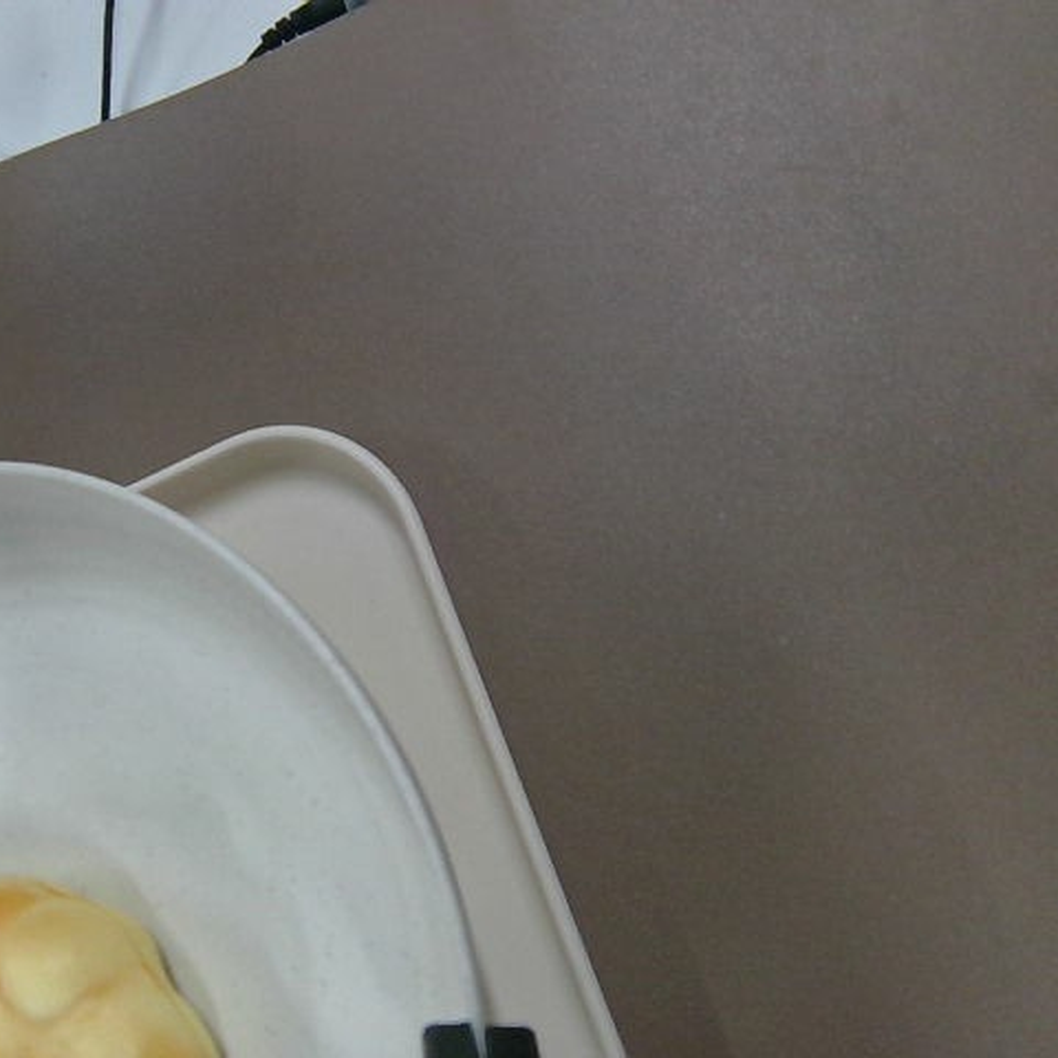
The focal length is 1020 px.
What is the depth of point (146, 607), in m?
0.203
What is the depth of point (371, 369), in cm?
23.8
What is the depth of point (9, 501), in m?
0.202
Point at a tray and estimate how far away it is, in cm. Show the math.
Position in the image: (296, 497)
Opposite edges: (234, 438), (591, 970)
Apparent span = √((591 - 234)² + (970 - 438)²) = 641 px
True span ≈ 13.8 cm
Depth = focal length × true span / apparent span = 1020 × 13.8 / 641 = 22.0 cm
